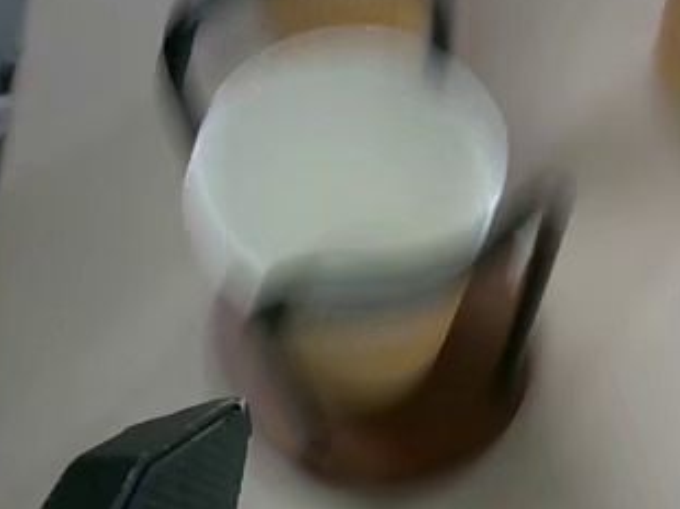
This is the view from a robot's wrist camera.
Camera-to-point [255, 249] range in centimetres? Number only.
=> 18.6
Camera distance of point [667, 69] in centimetres? Number only.
=> 32.7
How far away from the viewer does point [409, 80] sit in centimetres? Number only.
=> 20.8
Would point [628, 49] be farther from the viewpoint than point [492, 391]?
=> yes
